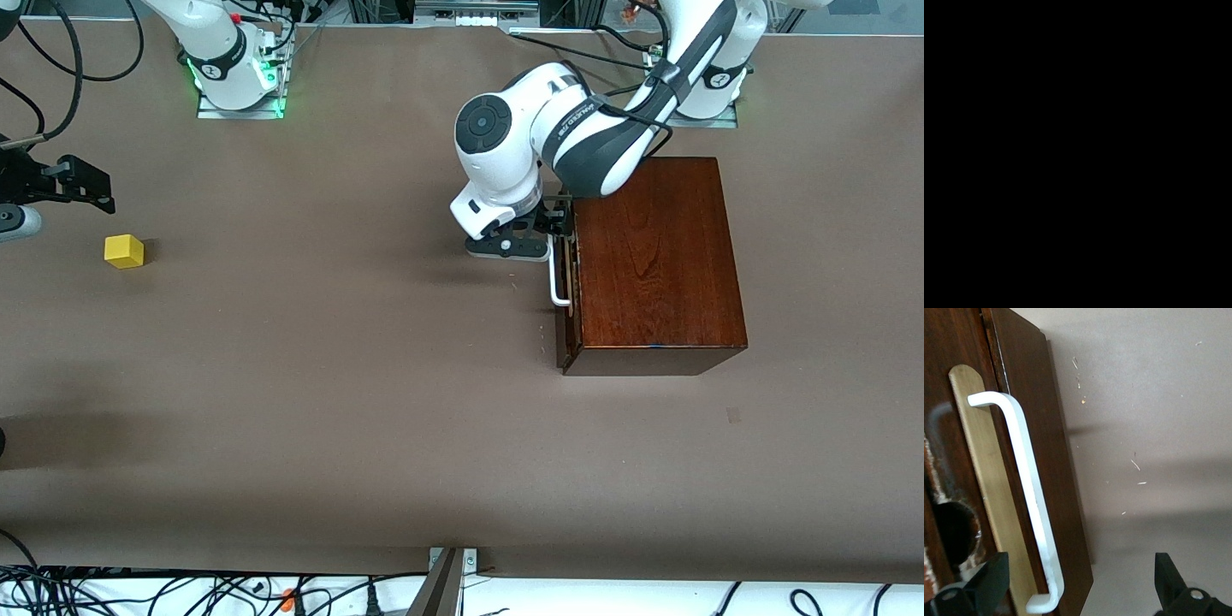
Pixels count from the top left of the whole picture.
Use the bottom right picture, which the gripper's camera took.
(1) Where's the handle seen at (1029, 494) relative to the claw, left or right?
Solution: Pretty sure it's left.
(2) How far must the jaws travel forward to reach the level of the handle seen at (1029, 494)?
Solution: About 0.9 cm, forward only.
